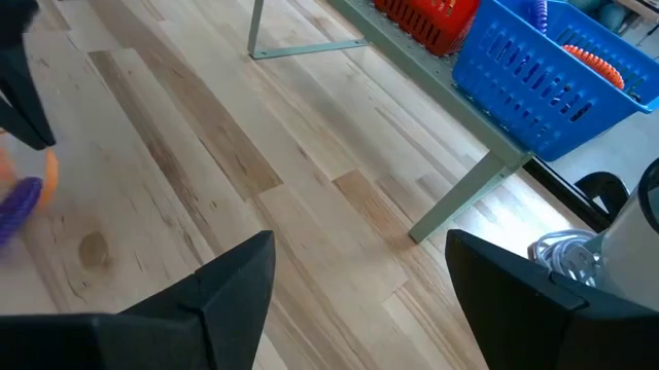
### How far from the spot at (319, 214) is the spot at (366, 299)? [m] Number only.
0.085

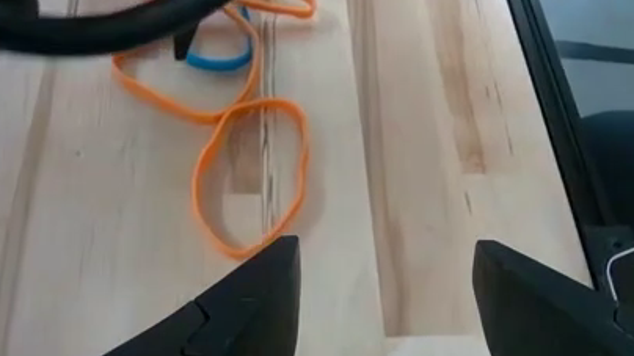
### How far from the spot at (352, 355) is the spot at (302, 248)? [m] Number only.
0.043

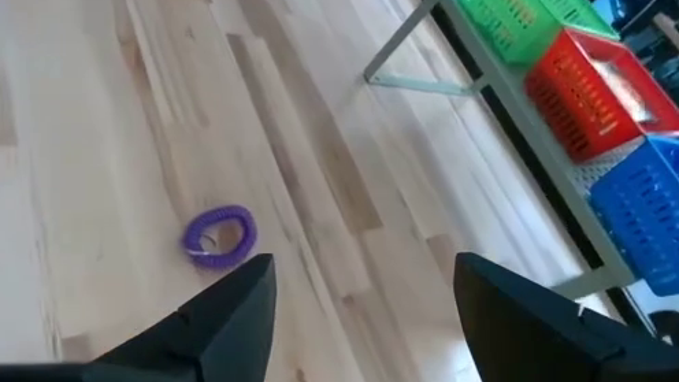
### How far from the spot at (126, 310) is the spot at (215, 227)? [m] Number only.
0.082

